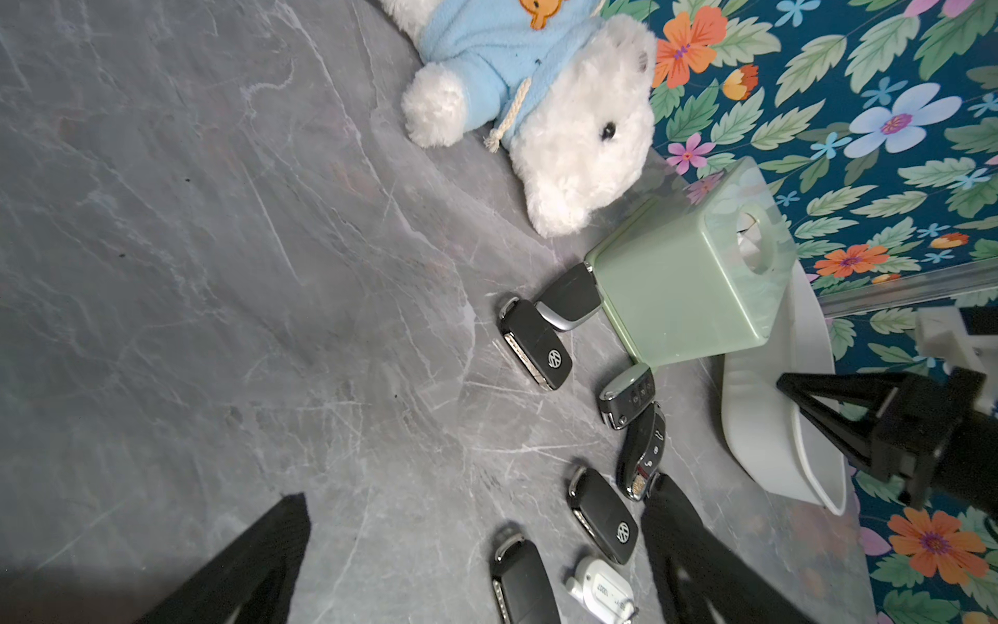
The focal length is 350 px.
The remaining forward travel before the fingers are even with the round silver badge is 9.4 centimetres.
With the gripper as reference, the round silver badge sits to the right.
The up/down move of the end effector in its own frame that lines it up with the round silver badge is 15.5 centimetres down.
